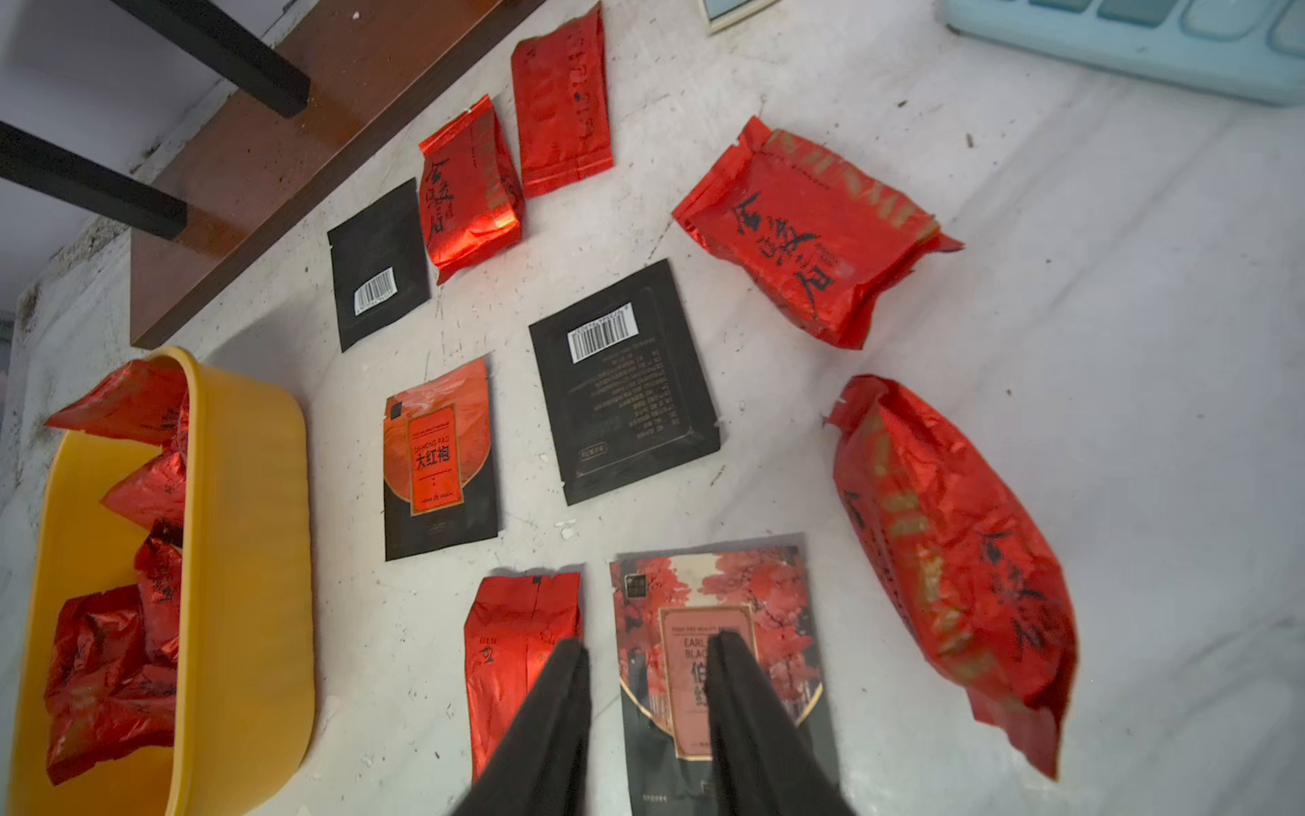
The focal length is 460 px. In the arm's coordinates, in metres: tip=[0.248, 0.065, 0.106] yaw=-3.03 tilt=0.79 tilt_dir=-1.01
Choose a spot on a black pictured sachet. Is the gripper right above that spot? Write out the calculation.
Black pictured sachet: at (632, 412)
Spot straight below the gripper: (741, 594)
Offset right in the image ≈ -0.047 m
Offset up in the image ≈ 0.070 m
Image right, in the arm's axes = (cos(yaw), sin(yaw)) = (cos(-3.03), sin(-3.03)) = (-0.994, -0.111)
Image up, in the arm's axes = (-sin(yaw), cos(yaw)) = (0.111, -0.994)
Move = offset right * image right + offset up * image up = -0.047 * (-0.994, -0.111) + 0.070 * (0.111, -0.994) = (0.054, -0.064) m
Target = tip + move = (0.248, 0.065) + (0.054, -0.064) = (0.302, 0.001) m
Distance to move = sqrt(0.054^2 + (-0.064)^2) = 0.084 m
Lined up (within 0.02 m)? 0.084 >= 0.02, so no
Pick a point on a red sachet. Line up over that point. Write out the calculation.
Red sachet: at (826, 236)
Spot straight below the gripper: (741, 594)
Offset right in the image ≈ 0.041 m
Offset up in the image ≈ 0.120 m
Image right, in the arm's axes = (cos(yaw), sin(yaw)) = (cos(-3.03), sin(-3.03)) = (-0.994, -0.111)
Image up, in the arm's axes = (-sin(yaw), cos(yaw)) = (0.111, -0.994)
Move = offset right * image right + offset up * image up = 0.041 * (-0.994, -0.111) + 0.120 * (0.111, -0.994) = (-0.027, -0.124) m
Target = tip + move = (0.248, 0.065) + (-0.027, -0.124) = (0.221, -0.059) m
Distance to move = sqrt((-0.027)^2 + (-0.124)^2) = 0.127 m
Already lined up (within 0.02 m)? 0.127 >= 0.02, so no
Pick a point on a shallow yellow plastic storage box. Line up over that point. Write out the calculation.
Shallow yellow plastic storage box: at (247, 573)
Spot straight below the gripper: (741, 594)
Offset right in the image ≈ -0.246 m
Offset up in the image ≈ -0.002 m
Image right, in the arm's axes = (cos(yaw), sin(yaw)) = (cos(-3.03), sin(-3.03)) = (-0.994, -0.111)
Image up, in the arm's axes = (-sin(yaw), cos(yaw)) = (0.111, -0.994)
Move = offset right * image right + offset up * image up = -0.246 * (-0.994, -0.111) + (-0.002) * (0.111, -0.994) = (0.244, 0.029) m
Target = tip + move = (0.248, 0.065) + (0.244, 0.029) = (0.492, 0.094) m
Distance to move = sqrt(0.244^2 + 0.029^2) = 0.246 m
Already lined up (within 0.02 m)? 0.246 >= 0.02, so no
